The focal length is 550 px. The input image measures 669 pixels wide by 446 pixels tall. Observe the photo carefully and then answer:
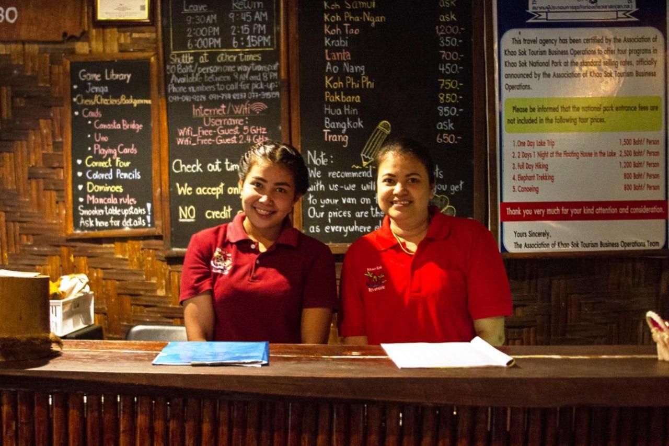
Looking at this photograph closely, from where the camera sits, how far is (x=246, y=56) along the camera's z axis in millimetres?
3352

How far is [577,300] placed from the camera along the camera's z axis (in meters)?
3.33

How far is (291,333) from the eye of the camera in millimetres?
2162

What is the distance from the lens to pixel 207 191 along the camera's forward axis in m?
3.37

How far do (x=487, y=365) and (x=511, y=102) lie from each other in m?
2.24

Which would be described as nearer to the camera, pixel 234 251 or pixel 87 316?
pixel 234 251

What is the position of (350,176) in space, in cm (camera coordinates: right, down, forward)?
(10, -28, 336)

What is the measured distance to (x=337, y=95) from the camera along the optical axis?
333 cm

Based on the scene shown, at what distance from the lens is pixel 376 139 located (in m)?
3.34

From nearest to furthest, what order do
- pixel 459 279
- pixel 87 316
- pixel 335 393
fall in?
1. pixel 335 393
2. pixel 459 279
3. pixel 87 316

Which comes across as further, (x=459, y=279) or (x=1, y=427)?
(x=459, y=279)

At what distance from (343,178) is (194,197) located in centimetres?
91

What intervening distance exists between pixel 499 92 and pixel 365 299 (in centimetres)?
178

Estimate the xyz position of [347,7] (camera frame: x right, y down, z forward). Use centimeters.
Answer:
(8, -129, 334)

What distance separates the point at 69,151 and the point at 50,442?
7.74 feet

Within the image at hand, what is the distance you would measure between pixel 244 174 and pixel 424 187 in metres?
0.74

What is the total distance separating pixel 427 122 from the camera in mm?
3340

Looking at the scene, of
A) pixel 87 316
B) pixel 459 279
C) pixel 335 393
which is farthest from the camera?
pixel 87 316

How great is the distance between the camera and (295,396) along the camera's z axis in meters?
1.36

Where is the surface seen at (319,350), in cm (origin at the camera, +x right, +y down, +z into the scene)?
(-5, 39, 169)

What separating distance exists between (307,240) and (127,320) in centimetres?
173

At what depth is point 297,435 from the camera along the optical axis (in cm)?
139

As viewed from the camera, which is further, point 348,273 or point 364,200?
point 364,200
